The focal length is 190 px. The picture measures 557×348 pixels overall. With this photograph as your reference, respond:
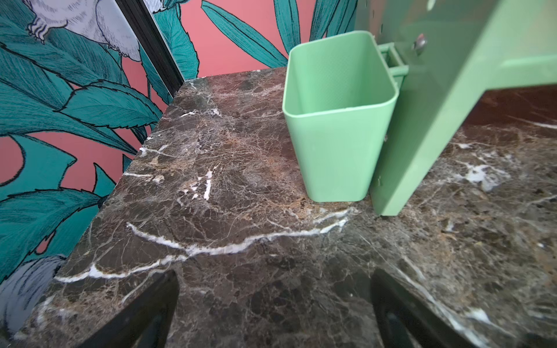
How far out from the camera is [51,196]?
23.5cm

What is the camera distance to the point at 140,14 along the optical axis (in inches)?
13.58

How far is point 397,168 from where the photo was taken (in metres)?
0.125

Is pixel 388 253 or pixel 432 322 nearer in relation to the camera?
pixel 432 322

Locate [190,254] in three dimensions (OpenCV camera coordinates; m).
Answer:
(-0.076, 0.075, 0.180)

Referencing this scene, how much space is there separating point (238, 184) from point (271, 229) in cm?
6.5

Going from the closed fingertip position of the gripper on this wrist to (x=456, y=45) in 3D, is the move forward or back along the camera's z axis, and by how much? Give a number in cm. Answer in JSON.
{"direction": "back", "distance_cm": 2.0}

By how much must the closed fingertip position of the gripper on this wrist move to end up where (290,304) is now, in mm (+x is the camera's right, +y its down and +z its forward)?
(14, 43, 50)

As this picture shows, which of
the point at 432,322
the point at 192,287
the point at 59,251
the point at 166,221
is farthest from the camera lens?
the point at 59,251

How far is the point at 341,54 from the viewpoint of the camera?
0.160m

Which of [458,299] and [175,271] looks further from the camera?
[175,271]

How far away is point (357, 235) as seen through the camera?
165 mm

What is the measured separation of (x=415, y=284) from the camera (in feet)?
0.454

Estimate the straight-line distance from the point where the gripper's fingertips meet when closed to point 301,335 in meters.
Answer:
0.070

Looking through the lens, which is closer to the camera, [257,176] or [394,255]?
[394,255]

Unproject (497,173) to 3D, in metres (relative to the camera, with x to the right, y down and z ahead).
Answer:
(0.202, 0.005, 0.175)

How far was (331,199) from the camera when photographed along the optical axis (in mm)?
174

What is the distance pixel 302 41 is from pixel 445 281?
1.237 ft

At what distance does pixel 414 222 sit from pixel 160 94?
1.576 feet

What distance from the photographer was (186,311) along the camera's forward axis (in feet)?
0.501

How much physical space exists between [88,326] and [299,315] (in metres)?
0.171

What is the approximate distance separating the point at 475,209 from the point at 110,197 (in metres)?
0.375

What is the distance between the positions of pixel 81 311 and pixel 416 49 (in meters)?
0.299

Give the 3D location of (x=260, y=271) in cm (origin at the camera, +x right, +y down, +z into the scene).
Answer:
(-1.1, 8.0, 16.1)

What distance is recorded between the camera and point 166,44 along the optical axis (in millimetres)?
392

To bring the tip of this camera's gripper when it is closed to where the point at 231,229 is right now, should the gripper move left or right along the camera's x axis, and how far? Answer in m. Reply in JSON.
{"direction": "left", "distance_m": 0.039}

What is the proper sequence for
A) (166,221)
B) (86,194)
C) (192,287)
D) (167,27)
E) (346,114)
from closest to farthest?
(346,114) → (192,287) → (166,221) → (86,194) → (167,27)
